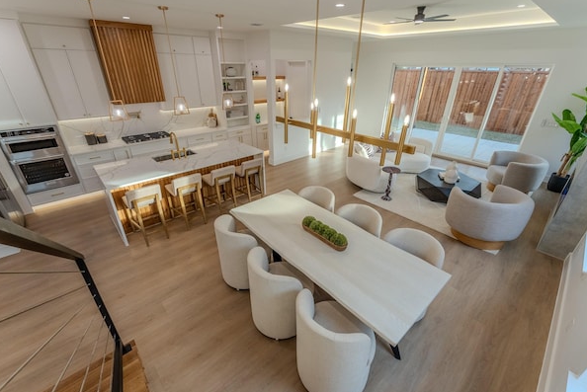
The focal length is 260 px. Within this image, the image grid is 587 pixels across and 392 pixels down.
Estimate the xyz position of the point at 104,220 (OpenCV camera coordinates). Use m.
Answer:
(-3.16, 0.42, 4.44)

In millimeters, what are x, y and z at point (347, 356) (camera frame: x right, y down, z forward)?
(361, 1080, 1755)

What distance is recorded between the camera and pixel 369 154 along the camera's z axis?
20.0 feet

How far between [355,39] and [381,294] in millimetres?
6880

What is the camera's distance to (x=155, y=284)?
126 inches

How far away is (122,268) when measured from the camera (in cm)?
346

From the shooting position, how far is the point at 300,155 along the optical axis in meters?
7.36

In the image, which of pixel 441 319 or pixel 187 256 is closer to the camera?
pixel 441 319

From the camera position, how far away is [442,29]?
19.8 feet

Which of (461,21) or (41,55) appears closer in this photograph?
(41,55)

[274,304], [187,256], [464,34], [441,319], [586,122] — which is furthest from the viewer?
[464,34]

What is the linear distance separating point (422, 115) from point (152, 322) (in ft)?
26.6

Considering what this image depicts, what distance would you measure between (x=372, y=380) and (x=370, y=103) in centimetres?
788

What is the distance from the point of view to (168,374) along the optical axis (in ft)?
7.55

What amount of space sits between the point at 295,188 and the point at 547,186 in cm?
526

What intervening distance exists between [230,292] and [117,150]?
3.88 meters

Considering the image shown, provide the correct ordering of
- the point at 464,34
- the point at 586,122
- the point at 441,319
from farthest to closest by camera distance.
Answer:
the point at 464,34
the point at 586,122
the point at 441,319

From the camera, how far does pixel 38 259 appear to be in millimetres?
3675

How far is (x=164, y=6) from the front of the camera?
3.54 metres

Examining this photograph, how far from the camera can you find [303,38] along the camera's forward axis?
6.07 m

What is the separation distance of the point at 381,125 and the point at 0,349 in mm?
8892

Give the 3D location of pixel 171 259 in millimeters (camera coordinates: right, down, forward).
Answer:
(-1669, 868, 3620)

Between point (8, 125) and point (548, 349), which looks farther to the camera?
point (8, 125)
